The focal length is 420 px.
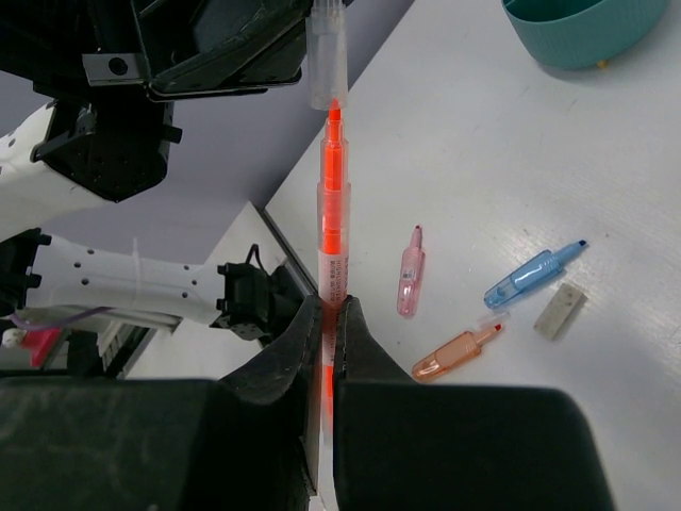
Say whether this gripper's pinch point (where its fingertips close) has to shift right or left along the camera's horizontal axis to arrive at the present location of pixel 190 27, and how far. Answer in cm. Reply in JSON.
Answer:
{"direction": "left", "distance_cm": 4.8}

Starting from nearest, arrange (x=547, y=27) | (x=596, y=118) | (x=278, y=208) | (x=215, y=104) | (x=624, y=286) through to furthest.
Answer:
(x=624, y=286) → (x=547, y=27) → (x=596, y=118) → (x=215, y=104) → (x=278, y=208)

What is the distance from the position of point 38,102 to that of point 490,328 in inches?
24.41

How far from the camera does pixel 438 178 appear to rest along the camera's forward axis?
54.7 cm

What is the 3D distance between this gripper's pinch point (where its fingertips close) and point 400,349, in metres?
0.374

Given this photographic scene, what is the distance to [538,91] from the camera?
49.1 cm

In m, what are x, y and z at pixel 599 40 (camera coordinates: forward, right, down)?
(0.410, 0.248, -0.210)

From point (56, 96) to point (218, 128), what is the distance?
50.2 cm

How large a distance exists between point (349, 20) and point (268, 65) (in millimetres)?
659

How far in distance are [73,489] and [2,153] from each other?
0.339 m

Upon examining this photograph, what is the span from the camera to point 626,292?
1.217 feet

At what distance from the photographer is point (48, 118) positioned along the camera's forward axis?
26.8 cm

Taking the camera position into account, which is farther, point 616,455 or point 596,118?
point 596,118

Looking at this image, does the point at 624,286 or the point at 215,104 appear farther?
the point at 215,104

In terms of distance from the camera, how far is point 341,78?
0.113 meters

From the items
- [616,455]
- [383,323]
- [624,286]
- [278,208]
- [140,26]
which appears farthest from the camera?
[278,208]

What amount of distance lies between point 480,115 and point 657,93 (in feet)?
0.615

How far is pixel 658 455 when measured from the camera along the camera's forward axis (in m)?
0.323

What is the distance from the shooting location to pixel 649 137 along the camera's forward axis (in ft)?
1.306

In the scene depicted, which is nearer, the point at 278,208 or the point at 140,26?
the point at 140,26

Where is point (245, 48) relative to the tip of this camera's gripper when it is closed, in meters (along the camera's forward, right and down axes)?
(-0.032, -0.024, -0.077)

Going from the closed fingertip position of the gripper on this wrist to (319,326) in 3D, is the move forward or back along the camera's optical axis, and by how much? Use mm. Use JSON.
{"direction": "back", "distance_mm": 36}

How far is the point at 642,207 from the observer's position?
0.384 meters

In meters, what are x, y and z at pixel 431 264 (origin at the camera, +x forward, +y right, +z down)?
(0.513, 0.100, 0.015)

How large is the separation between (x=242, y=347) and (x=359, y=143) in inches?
15.25

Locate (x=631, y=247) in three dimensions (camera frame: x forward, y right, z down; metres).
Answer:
(0.379, 0.259, -0.004)

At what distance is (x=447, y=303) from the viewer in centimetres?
48.2
